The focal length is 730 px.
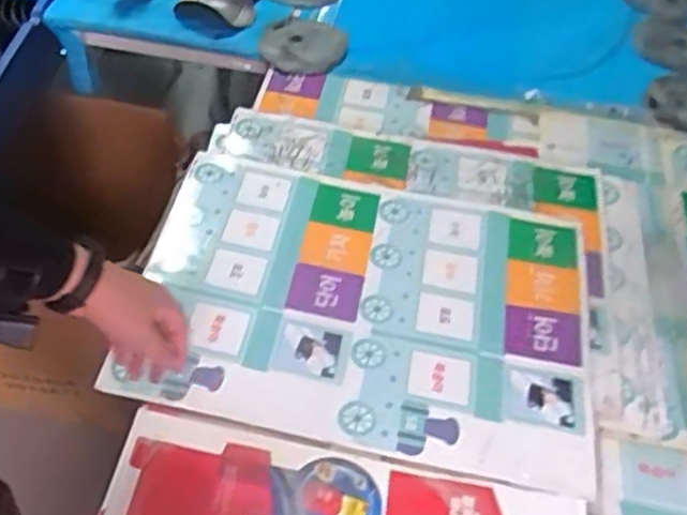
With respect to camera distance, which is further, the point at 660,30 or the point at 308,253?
the point at 660,30

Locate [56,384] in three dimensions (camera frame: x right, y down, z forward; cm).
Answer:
(-56.8, 25.3, 139.9)

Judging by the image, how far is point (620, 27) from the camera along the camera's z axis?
1.456 meters

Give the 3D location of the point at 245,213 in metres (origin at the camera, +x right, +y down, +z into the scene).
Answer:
(-0.133, -0.060, 0.980)

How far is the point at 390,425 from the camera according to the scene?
2.643 feet

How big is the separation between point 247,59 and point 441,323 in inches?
25.28

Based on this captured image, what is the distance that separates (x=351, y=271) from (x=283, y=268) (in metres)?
0.087

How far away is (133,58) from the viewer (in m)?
2.421

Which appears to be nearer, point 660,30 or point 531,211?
point 531,211

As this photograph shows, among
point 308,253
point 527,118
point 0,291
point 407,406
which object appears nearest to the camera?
point 0,291

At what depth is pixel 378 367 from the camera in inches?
33.49

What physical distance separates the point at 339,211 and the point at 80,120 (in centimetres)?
67.0

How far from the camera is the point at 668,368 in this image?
36.04 inches

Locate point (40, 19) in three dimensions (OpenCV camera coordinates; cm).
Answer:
(-56.3, -44.2, 129.6)

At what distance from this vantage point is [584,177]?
3.590 feet

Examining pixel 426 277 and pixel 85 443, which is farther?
pixel 85 443

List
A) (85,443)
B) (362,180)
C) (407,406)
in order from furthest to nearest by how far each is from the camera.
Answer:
(85,443) → (362,180) → (407,406)

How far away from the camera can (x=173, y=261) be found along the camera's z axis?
0.934 metres

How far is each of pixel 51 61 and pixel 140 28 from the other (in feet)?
0.691

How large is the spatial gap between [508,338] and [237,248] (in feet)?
1.156

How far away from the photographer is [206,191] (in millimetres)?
1004

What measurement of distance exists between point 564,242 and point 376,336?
1.002ft

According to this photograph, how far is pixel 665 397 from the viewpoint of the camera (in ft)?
2.906
